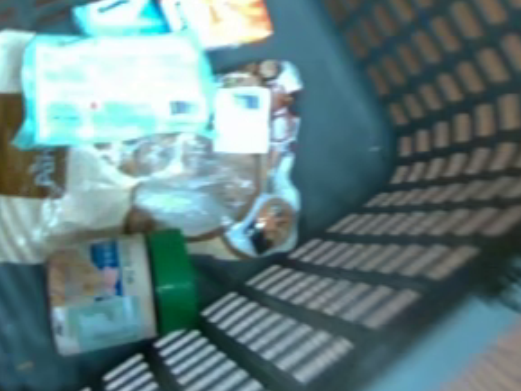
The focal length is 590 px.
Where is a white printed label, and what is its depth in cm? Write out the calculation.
Location: (242, 101)
Opposite edges: (241, 152), (243, 87)
Apparent size = √((243 − 241)² + (152 − 87)²) = 65 px
True size ≈ 4.8 cm
Distance from the camera = focal length × true size ÷ apparent size = 590 × 4.8 ÷ 65 = 43.6 cm
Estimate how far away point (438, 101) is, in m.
0.43
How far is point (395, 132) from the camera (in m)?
0.48
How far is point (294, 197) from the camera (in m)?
0.43
